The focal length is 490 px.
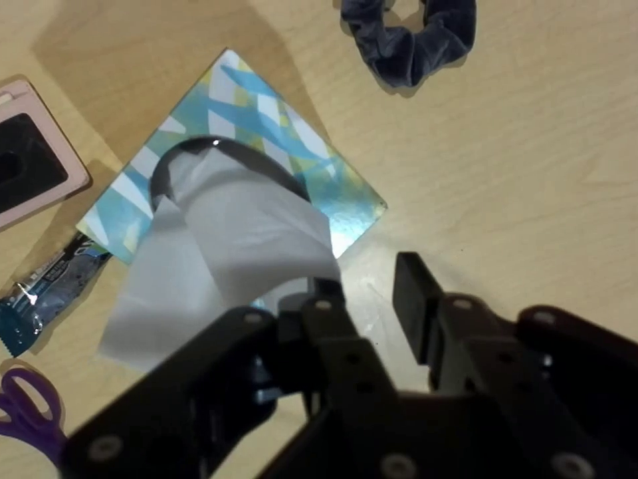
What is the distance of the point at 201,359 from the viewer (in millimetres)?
102

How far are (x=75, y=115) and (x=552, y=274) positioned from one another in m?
0.409

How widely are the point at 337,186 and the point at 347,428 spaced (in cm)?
17.4

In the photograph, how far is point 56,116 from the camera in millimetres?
324

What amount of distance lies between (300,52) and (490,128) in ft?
0.516

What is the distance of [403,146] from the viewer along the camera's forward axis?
378mm

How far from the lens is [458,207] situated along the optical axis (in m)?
0.406

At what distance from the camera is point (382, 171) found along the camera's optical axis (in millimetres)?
383

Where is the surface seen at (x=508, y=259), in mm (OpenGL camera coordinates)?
(161, -17, -433)

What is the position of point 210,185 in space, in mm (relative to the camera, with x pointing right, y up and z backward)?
(-42, 21, -185)

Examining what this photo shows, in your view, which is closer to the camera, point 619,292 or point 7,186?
point 7,186

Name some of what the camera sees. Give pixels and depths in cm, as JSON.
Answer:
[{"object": "tissue", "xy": [246, 232], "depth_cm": 16.7}]

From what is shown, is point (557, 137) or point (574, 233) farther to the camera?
point (574, 233)

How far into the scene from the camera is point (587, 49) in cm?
37.6

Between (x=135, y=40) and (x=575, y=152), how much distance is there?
0.343 metres

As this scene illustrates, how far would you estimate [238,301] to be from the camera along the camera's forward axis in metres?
0.149

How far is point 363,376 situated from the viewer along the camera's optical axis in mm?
93
